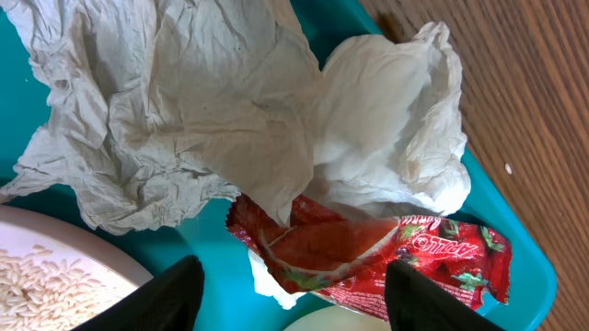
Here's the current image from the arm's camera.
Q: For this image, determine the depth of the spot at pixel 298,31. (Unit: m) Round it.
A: It's roughly 0.09 metres from the lens.
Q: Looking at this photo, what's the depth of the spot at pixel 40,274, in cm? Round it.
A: Roughly 14 centimetres.
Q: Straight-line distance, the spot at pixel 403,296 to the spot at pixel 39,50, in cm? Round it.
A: I get 14 centimetres.
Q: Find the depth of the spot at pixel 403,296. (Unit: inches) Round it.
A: I'd estimate 3 inches.
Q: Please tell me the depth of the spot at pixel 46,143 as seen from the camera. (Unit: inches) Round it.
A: The camera is 4 inches from the spot at pixel 46,143.
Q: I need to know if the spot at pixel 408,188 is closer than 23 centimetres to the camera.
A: Yes
